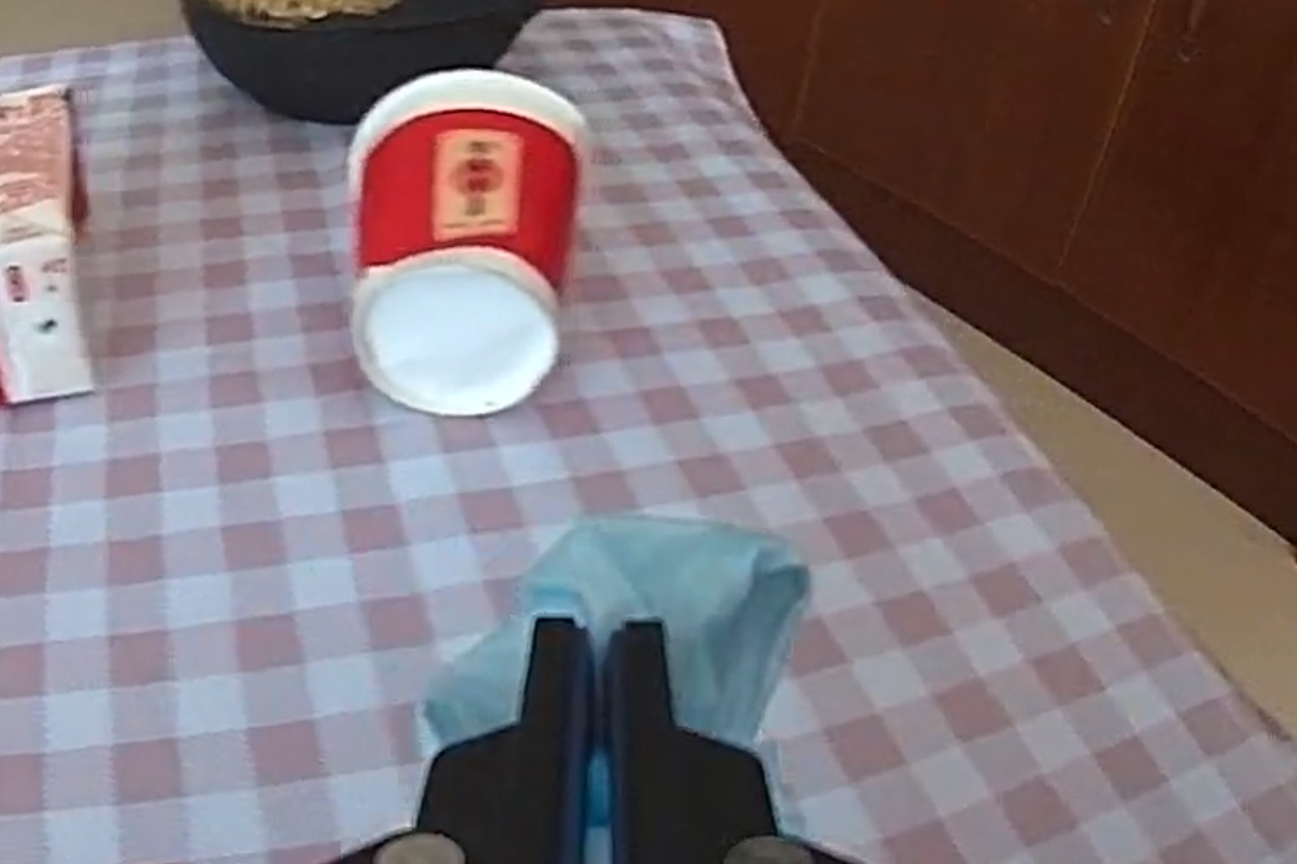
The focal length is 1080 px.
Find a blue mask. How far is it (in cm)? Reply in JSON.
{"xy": [686, 615], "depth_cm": 12.8}
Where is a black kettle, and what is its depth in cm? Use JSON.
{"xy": [361, 2], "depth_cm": 36.2}
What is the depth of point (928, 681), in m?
0.231
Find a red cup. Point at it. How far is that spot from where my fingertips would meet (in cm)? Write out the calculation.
Where the fingertips would meet: pixel (590, 659), depth: about 13.1 cm
Red cup: pixel (470, 262), depth: about 25.6 cm
Forward = object depth - fingertip depth = 25.6 - 13.1 = 12.5 cm
Right of the fingertips: about -2.9 cm
Down from the fingertips: about -6.2 cm
Total distance = sqrt(forward^2 + right^2 + down^2) = sqrt(12.5^2 + (-2.9)^2 + (-6.2)^2) = 14.3 cm
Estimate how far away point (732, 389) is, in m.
0.309
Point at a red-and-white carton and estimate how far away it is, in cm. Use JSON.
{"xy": [16, 251], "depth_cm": 24.4}
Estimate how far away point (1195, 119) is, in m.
0.902
